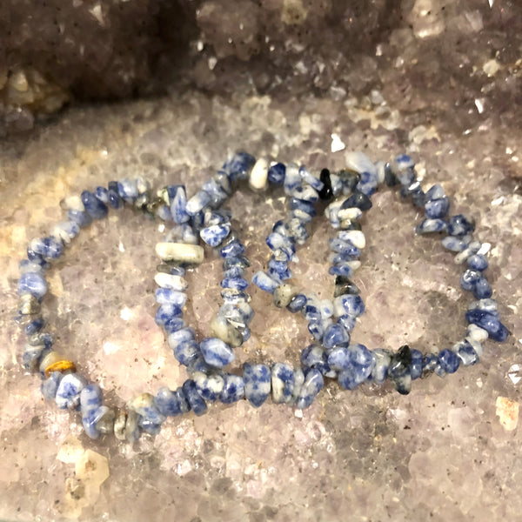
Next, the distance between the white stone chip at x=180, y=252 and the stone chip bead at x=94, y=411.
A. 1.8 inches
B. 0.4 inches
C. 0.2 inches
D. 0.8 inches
A

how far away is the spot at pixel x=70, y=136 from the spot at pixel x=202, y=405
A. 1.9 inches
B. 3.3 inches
B

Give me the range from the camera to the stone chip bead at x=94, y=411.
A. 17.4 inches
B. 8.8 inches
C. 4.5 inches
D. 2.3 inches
B

